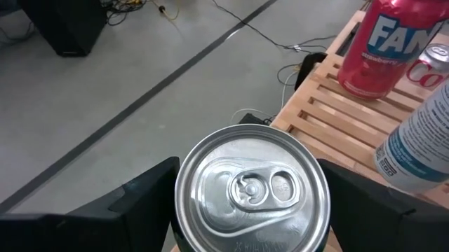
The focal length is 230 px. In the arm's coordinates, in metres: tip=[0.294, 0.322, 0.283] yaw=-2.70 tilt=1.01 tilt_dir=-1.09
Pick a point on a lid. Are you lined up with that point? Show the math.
Lid: pixel (251, 194)
Going straight down, the gripper lands at: (247, 167)
Error right in the image ~ 0.000 m
Error up in the image ~ -0.022 m
Image right, in the arm's axes = (cos(yaw), sin(yaw)) = (cos(-2.70), sin(-2.70)) = (-0.904, -0.427)
Image up, in the arm's axes = (-sin(yaw), cos(yaw)) = (0.427, -0.904)
Move = error right * image right + error up * image up = 0.000 * (-0.904, -0.427) + (-0.022) * (0.427, -0.904) = (-0.009, 0.020) m
Goal = tip + move = (0.294, 0.322) + (-0.009, 0.020) = (0.285, 0.342) m
Length of the move = sqrt((-0.009)**2 + 0.020**2) = 0.022 m
Lined up (within 0.02 m)? 0.022 >= 0.02, so no
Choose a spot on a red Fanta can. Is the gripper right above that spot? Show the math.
Red Fanta can: pixel (403, 23)
Going straight down, the gripper lands at: (247, 167)
Error right in the image ~ 0.144 m
Error up in the image ~ 0.142 m
Image right, in the arm's axes = (cos(yaw), sin(yaw)) = (cos(-2.70), sin(-2.70)) = (-0.904, -0.427)
Image up, in the arm's axes = (-sin(yaw), cos(yaw)) = (0.427, -0.904)
Move = error right * image right + error up * image up = 0.144 * (-0.904, -0.427) + 0.142 * (0.427, -0.904) = (-0.070, -0.190) m
Goal = tip + move = (0.294, 0.322) + (-0.070, -0.190) = (0.224, 0.132) m
Length of the move = sqrt((-0.070)**2 + (-0.190)**2) = 0.202 m
Lined up (within 0.02 m)? 0.202 >= 0.02, so no
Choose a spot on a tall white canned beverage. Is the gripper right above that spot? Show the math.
Tall white canned beverage: pixel (412, 154)
Going straight down, the gripper lands at: (247, 167)
Error right in the image ~ 0.135 m
Error up in the image ~ 0.041 m
Image right, in the arm's axes = (cos(yaw), sin(yaw)) = (cos(-2.70), sin(-2.70)) = (-0.904, -0.427)
Image up, in the arm's axes = (-sin(yaw), cos(yaw)) = (0.427, -0.904)
Move = error right * image right + error up * image up = 0.135 * (-0.904, -0.427) + 0.041 * (0.427, -0.904) = (-0.105, -0.095) m
Goal = tip + move = (0.294, 0.322) + (-0.105, -0.095) = (0.189, 0.227) m
Length of the move = sqrt((-0.105)**2 + (-0.095)**2) = 0.142 m
Lined up (within 0.02 m)? 0.142 >= 0.02, so no
